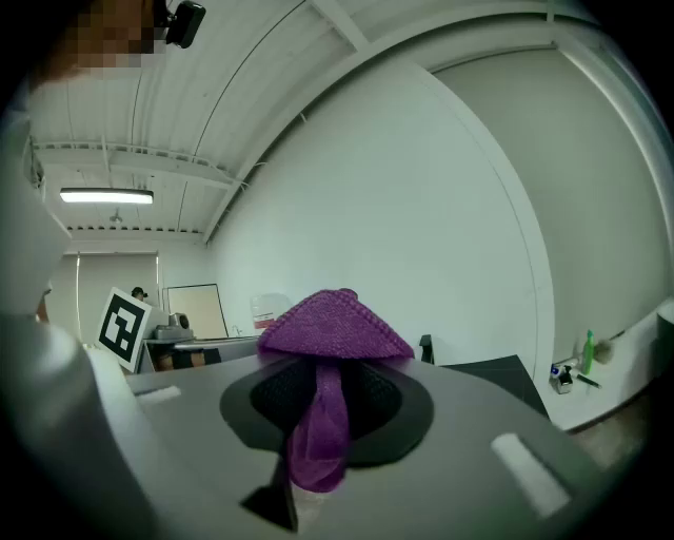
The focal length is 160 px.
1. point (219, 243) further than 2000 mm from cam
Yes.
2. what is distance between point (413, 277) and point (219, 243)
No need to be exact.
3232 mm.
3. How far does point (308, 132) lie from the point of view of this shot? No need to be exact.
1151 mm.
